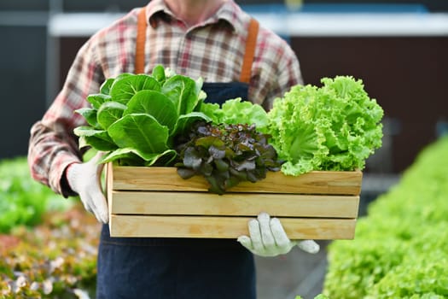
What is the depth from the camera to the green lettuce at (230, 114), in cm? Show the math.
Edges: (200, 106), (268, 119)
True size parallel to the image plane ≈ 22.5 cm
Size in pixels = √((268 - 200)² + (119 - 106)²) = 69 px
Focal length ≈ 760 px
Distance = focal length · true size / size in pixels = 760 · 22.5 / 69 = 247.8 cm
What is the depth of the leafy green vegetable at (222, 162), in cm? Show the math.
Edges: (176, 161), (282, 161)
True size parallel to the image plane ≈ 30.9 cm
Size in pixels = 282 - 176 = 106 px
Distance = focal length · true size / size in pixels = 760 · 30.9 / 106 = 221.5 cm
